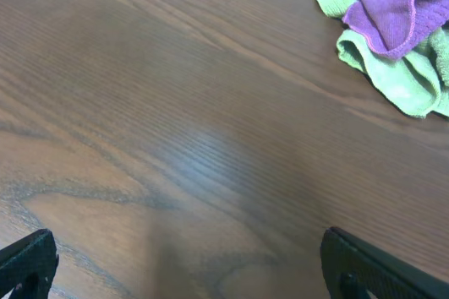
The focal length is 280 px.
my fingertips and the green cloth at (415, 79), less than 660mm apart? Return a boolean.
True

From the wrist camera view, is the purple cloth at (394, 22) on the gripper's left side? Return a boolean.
False

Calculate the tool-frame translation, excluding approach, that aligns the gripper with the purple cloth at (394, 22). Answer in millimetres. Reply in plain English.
The alignment correction needed for the purple cloth at (394, 22) in gripper coordinates is 225mm to the right and 74mm up.

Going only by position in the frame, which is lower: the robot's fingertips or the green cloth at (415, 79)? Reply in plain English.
In the frame, the robot's fingertips appear lower than the green cloth at (415, 79).

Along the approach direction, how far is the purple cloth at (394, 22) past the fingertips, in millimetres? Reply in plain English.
Depth-wise, along the approach, the purple cloth at (394, 22) lies in front of the fingers by 254mm.

